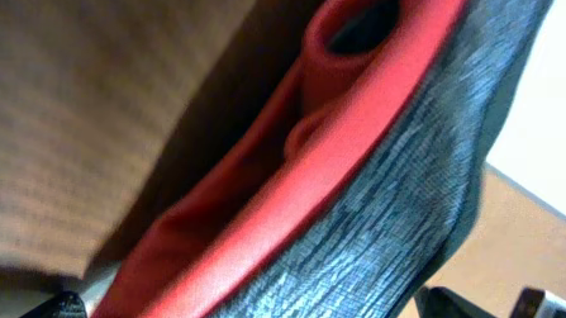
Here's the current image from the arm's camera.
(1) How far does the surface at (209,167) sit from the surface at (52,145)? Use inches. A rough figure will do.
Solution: 2 in.
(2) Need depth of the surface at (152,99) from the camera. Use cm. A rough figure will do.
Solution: 7 cm.
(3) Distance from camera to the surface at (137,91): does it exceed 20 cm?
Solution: No.
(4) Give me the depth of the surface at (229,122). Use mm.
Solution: 104 mm.
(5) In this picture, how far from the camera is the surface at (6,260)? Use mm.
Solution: 70 mm.
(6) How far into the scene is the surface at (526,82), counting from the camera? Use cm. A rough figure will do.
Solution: 70 cm.
